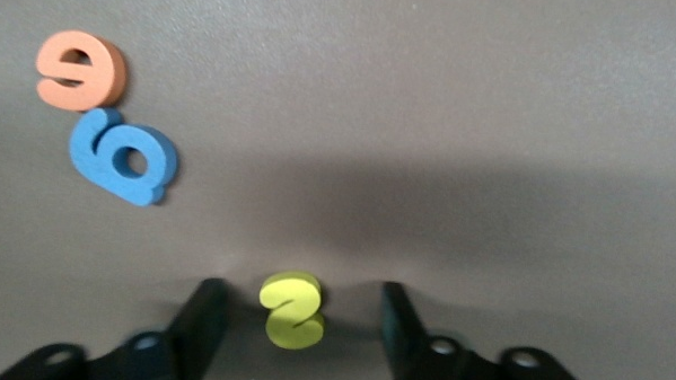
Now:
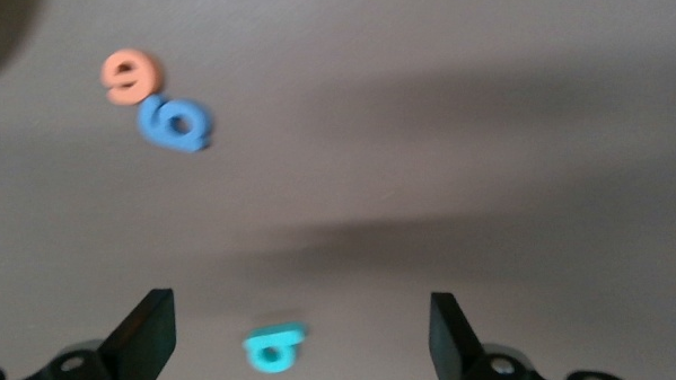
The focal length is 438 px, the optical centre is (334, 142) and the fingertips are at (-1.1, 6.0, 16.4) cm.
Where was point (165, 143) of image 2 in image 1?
[100, 182]
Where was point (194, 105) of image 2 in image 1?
[162, 139]
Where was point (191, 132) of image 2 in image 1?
[145, 177]
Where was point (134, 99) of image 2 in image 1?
[75, 106]
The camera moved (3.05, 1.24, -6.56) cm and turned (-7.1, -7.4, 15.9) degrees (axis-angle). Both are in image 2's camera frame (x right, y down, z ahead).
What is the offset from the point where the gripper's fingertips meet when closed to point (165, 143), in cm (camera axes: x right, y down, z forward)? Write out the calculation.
Match in image 1: (100, 182)
Lens distortion: small
Corrected for the turn = (100, 182) rotated by (7.1, 7.4, -15.9) degrees = (181, 178)
Disparity in y = 178 − 143 = 35 px
Pixels from centre = 178 − 142 = 36 px
Depth = (focal length × move down − pixels from centre × move ahead) ÷ disparity = (438 × 1.24 − 36 × (-6.56)) ÷ 35 = (543.12 − (-236.16)) ÷ 35 = 779.28 ÷ 35 = 22.3 cm
Right of the camera = (x − centre x) × depth ÷ focal length = (165 − 334) × 22.3 ÷ 438 = -8.6 cm
Down from the camera = (y − centre y) × depth ÷ focal length = (143 − 142) × 22.3 ÷ 438 = 0.1 cm
Offset = (right, down, depth) − fingertips = (-8.6, 0.1, 22.3) − (-1.1, 6.0, 16.4) = (-7.5, -5.9, 5.9) cm
Would closing now pinch that exact spot? no
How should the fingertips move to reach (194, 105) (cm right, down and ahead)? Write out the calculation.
Match in image 1: (162, 139)
Lens distortion: small
Corrected for the turn = (162, 139) rotated by (7.1, 7.4, -15.9) degrees = (222, 124)
Disparity in x = 222 − 194 = 28 px
Pixels from centre = 222 − 334 = -112 px
Depth = (focal length × move right − pixels from centre × move ahead) ÷ disparity = (438 × 3.05 − (-112) × (-6.56)) ÷ 28 = (1335.9 − 734.72) ÷ 28 = 601.18 ÷ 28 = 21.5 cm
Right of the camera = (x − centre x) × depth ÷ focal length = (194 − 334) × 21.5 ÷ 438 = -6.9 cm
Down from the camera = (y − centre y) × depth ÷ focal length = (105 − 142) × 21.5 ÷ 438 = -1.8 cm
Offset = (right, down, depth) − fingertips = (-6.9, -1.8, 21.5) − (-1.1, 6.0, 16.4) = (-5.8, -7.8, 5.1) cm
Would closing now pinch that exact spot? no
